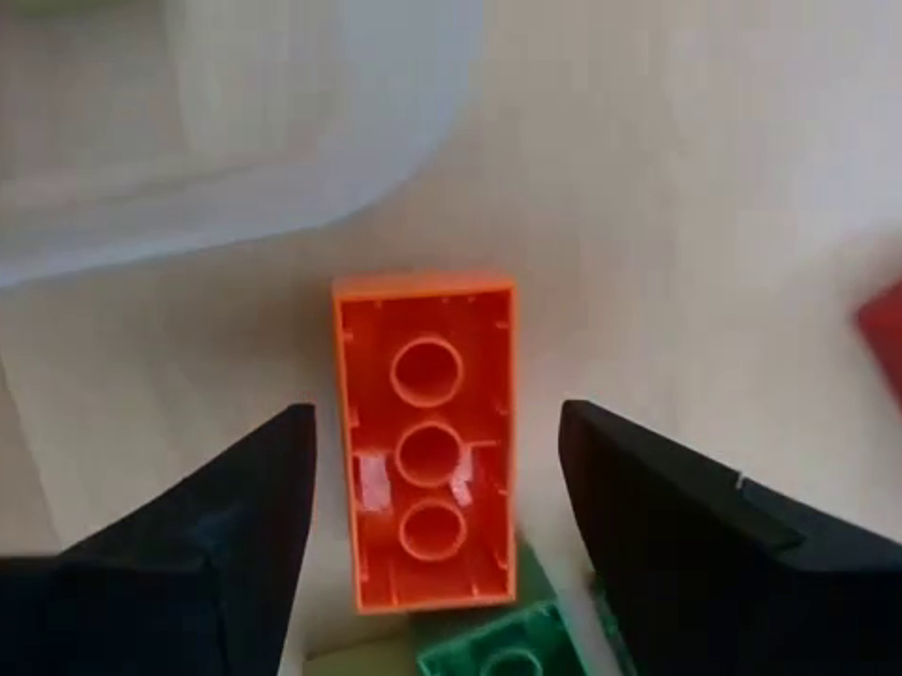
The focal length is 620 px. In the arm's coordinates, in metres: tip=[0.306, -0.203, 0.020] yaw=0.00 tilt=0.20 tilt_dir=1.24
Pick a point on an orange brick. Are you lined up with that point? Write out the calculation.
Orange brick: pixel (423, 445)
Where the gripper would land: (431, 435)
Error right in the picture: about -0.002 m
Error up in the picture: about -0.002 m
Picture right, in the arm's axes = (cos(yaw), sin(yaw)) = (cos(0.00), sin(0.00)) = (1.000, 0.000)
Picture up, in the arm's axes = (-sin(yaw), cos(yaw)) = (0.000, 1.000)
Move = error right * picture right + error up * picture up = -0.002 * (1.000, 0.000) + (-0.002) * (0.000, 1.000) = (-0.002, -0.002) m
Goal = tip + move = (0.306, -0.203) + (-0.002, -0.002) = (0.304, -0.205) m
Length of the move = sqrt((-0.002)^2 + (-0.002)^2) = 0.003 m
Lined up (within 0.02 m)? 0.003 < 0.02, so yes
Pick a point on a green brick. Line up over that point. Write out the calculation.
Green brick: pixel (500, 637)
Where the gripper would land: (431, 435)
Error right in the picture: about 0.016 m
Error up in the picture: about -0.047 m
Picture right, in the arm's axes = (cos(yaw), sin(yaw)) = (cos(0.00), sin(0.00)) = (1.000, 0.000)
Picture up, in the arm's axes = (-sin(yaw), cos(yaw)) = (0.000, 1.000)
Move = error right * picture right + error up * picture up = 0.016 * (1.000, 0.000) + (-0.047) * (0.000, 1.000) = (0.016, -0.047) m
Goal = tip + move = (0.306, -0.203) + (0.016, -0.047) = (0.322, -0.250) m
Length of the move = sqrt(0.016^2 + (-0.047)^2) = 0.050 m
Lined up before the move (within 0.02 m)? 0.050 >= 0.02, so no
